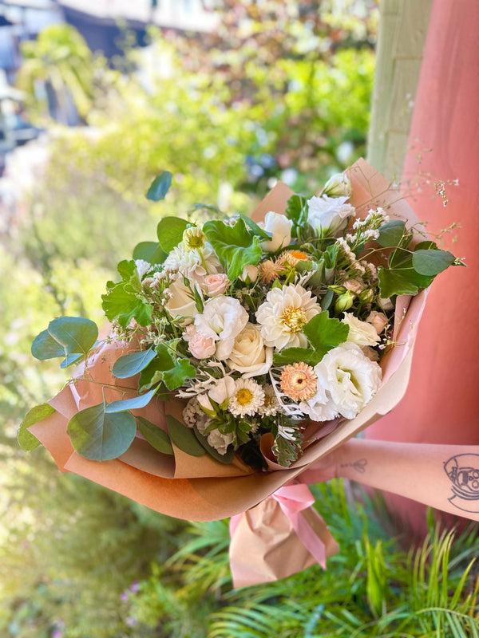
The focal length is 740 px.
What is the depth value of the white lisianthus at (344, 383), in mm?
I'd say 725 mm.
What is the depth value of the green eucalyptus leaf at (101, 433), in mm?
I'd say 728 mm.
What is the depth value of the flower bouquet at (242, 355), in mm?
I'd say 751 mm.
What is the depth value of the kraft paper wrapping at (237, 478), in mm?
I'd say 835 mm.
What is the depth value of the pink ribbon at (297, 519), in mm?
I'd say 988 mm.
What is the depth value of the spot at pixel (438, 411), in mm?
I'd say 1085 mm.
